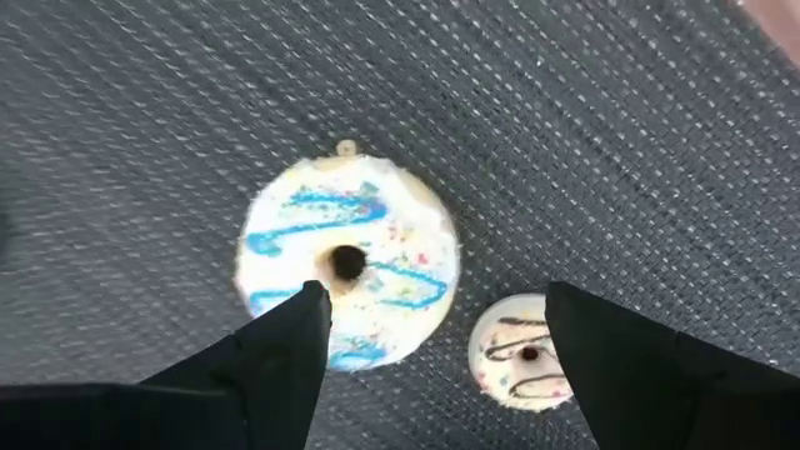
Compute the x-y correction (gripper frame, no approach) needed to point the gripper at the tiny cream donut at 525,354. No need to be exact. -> right: 4 centimeters, down: 4 centimeters
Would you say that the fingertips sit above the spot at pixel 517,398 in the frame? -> yes
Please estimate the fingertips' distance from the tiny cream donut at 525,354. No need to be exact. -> 6 centimeters
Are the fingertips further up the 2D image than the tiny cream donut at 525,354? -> yes
